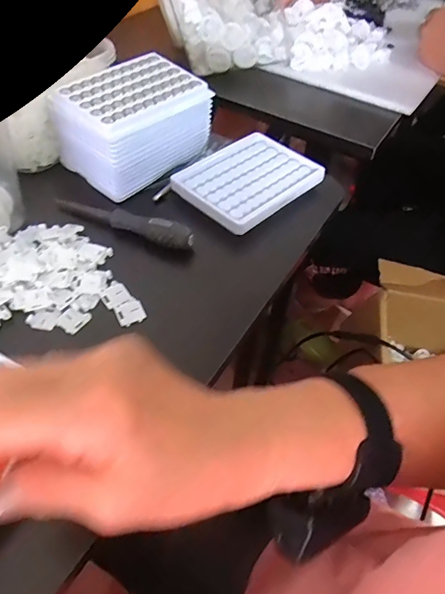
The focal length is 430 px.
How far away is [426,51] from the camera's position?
0.616 m

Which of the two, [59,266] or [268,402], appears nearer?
[268,402]

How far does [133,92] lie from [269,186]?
0.512ft

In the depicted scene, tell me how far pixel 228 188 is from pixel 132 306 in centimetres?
16.2

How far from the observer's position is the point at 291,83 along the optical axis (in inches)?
23.75

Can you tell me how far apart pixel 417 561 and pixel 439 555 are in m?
0.012

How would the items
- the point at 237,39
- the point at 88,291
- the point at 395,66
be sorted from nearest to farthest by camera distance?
the point at 88,291
the point at 237,39
the point at 395,66

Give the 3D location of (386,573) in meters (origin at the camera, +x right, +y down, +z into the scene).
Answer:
(0.085, 0.144, 0.222)

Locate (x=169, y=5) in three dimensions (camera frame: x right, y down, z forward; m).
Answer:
(-0.065, -0.358, 0.525)

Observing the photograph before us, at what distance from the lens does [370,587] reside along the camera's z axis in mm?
222

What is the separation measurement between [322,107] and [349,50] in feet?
0.307

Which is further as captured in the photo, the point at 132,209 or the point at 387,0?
the point at 387,0

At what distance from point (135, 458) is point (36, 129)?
36.9 cm

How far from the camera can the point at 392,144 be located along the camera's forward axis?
2.256 feet

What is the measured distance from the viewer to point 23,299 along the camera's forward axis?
0.335 meters

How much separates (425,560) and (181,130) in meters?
0.393

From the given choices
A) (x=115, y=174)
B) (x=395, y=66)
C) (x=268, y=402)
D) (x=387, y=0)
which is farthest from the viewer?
(x=387, y=0)

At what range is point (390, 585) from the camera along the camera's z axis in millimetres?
211

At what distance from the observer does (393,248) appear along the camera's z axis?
812 mm

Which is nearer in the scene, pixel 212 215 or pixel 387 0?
pixel 212 215

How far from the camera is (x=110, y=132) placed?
37.0cm

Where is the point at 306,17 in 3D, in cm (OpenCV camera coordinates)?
(12.5, -41.7, 63.7)

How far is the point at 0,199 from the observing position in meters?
0.387
